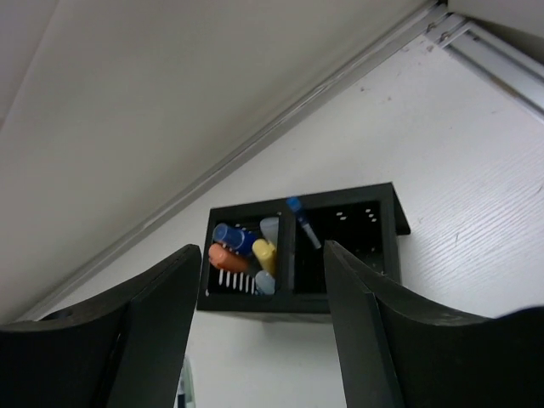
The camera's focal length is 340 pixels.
Q1. Which way is the orange highlighter near (228, 257) from the fingertips, left or right, and how far? A rough figure will do.
A1. It's 4 centimeters to the left.

Q2. How far off is the blue highlighter near (234, 236) from the hand's fingertips? A rough figure will do.
A2. The blue highlighter near (234, 236) is 16 centimeters away.

Q3. Along the direction of approach, how far does the orange highlighter near (228, 257) lie ahead of the tips? A rough figure will do.
A3. 9 centimeters ahead.

Q4. What's the distance to the black box near (387, 212) from the camera position? A rough figure will do.
A4. It's about 27 centimeters away.

Q5. what's the forward distance to the single blue-capped pen near (302, 223) from the fingertips along the tool axis
A rough figure will do.
A5. Looks like 10 centimeters.

Q6. whats the distance gripper tips -> the yellow highlighter near (265, 253)
A rough figure will do.
A6. It measures 15 centimeters.

Q7. how much to nudge the hand left or right for the single blue-capped pen near (302, 223)
A rough figure will do.
A7. Around 3 centimeters to the right.

